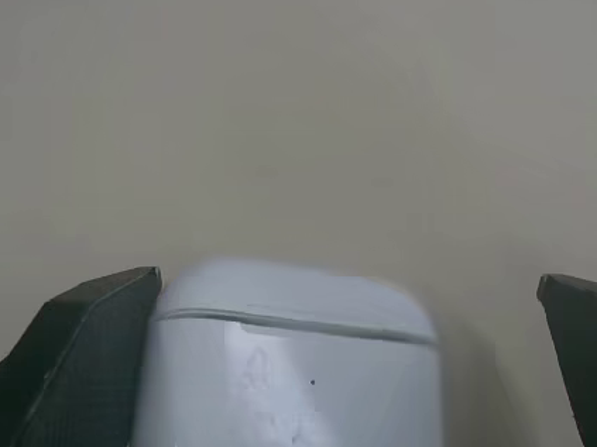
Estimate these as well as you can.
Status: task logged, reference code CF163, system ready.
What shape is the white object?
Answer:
Rectangular with rounded corners
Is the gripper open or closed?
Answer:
The gripper is open.
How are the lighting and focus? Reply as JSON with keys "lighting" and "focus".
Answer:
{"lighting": "dim", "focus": "soft"}
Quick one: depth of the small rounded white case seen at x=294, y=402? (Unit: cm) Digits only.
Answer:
7.8
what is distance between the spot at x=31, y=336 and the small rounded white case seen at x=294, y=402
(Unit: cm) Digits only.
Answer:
3.5
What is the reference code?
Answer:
The reference code is CF163.
